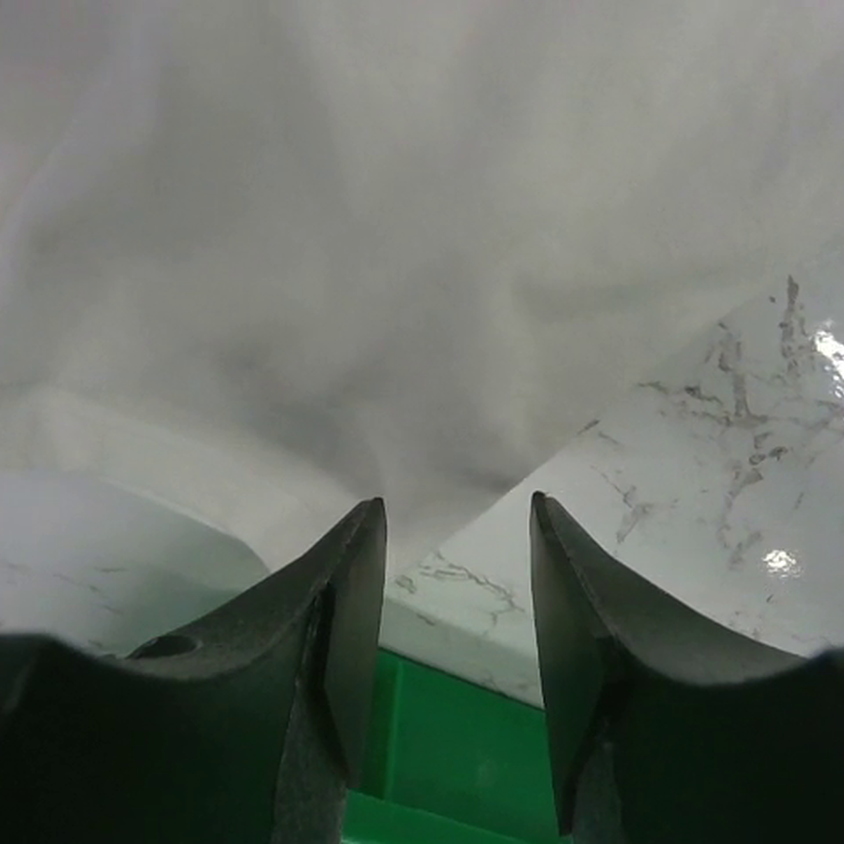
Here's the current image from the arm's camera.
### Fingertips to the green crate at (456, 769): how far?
It's 96 millimeters.

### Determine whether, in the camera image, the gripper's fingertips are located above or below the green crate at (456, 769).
In the camera image, the gripper's fingertips are above the green crate at (456, 769).

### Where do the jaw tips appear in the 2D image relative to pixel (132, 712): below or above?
In the 2D image, the jaw tips are above pixel (132, 712).

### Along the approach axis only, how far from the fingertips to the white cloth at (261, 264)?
Roughly 25 millimeters ahead of the tips.

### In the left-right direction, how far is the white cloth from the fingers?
Best guess: 36 millimeters left.

